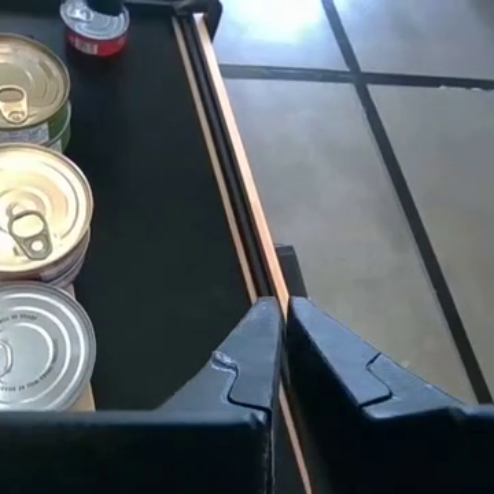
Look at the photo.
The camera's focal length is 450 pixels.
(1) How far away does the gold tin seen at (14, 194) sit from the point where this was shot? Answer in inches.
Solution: 10.8 inches
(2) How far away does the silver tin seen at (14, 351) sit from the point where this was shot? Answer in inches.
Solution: 10.1 inches
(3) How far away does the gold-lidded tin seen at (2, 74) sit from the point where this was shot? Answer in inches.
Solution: 12.9 inches
